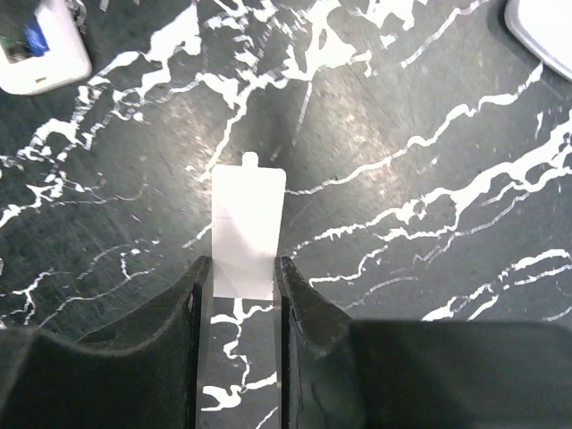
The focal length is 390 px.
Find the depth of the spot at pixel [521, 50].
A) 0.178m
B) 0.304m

A) 0.178m

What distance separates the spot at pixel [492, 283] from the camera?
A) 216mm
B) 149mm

A) 216mm

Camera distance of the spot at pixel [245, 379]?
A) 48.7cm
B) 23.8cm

B) 23.8cm

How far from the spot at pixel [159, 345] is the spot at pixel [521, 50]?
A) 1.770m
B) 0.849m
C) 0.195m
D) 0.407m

C) 0.195m

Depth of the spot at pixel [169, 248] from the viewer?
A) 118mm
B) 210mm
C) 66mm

B) 210mm

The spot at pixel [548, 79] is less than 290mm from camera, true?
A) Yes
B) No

A) Yes

